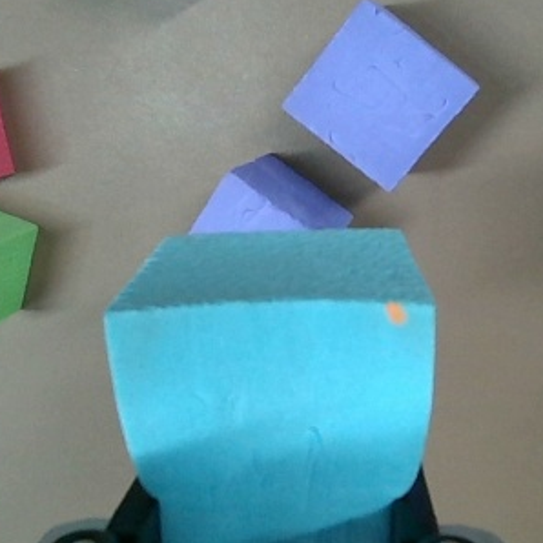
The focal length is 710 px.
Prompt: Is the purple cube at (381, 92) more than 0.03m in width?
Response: Yes

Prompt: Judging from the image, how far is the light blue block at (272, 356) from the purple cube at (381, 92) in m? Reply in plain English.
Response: ~0.199m

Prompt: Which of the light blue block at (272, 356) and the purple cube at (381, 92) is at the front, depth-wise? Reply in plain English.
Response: The light blue block.

